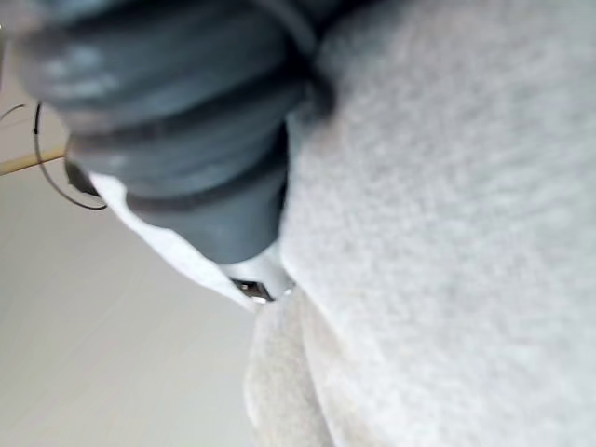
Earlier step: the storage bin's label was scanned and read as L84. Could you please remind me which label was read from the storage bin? The storage bin's label was read as L84.
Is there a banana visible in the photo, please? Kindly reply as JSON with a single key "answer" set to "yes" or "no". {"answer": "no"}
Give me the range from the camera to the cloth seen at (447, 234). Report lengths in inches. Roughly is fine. The depth of the cloth seen at (447, 234) is 2 inches.
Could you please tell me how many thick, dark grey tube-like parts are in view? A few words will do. Just one
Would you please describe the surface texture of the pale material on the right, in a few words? Soft, fuzzy and speckled
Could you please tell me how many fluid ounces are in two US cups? There are 16 US fluid ounces in two US cups.
